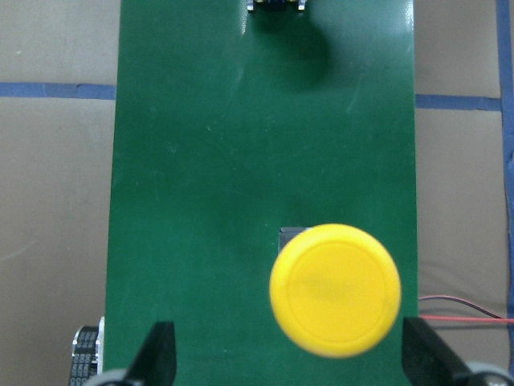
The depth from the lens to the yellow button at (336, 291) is 14 cm.
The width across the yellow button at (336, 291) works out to 5 cm.
